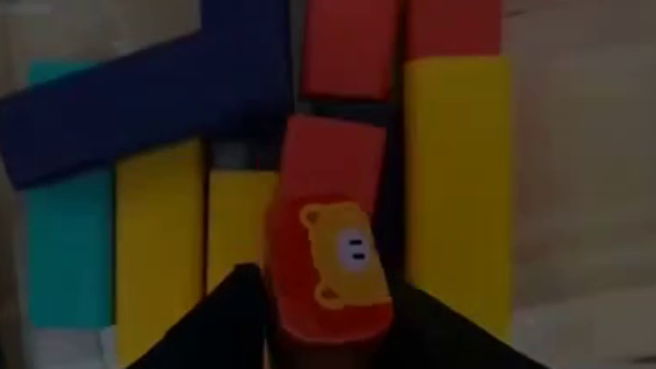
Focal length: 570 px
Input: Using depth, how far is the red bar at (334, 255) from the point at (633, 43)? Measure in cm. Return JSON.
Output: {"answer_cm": 13.5}
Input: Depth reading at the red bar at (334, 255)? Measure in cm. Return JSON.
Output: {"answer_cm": 9.0}
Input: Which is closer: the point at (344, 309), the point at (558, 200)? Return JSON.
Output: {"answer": "point at (344, 309)"}
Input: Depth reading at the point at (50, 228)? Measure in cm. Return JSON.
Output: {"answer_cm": 15.3}
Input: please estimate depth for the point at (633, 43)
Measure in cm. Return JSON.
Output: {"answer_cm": 17.8}
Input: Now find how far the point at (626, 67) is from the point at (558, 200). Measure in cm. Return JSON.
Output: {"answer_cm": 4.3}
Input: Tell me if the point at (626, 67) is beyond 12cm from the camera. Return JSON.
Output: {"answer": true}
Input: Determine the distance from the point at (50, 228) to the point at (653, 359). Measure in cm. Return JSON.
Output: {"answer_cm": 18.3}
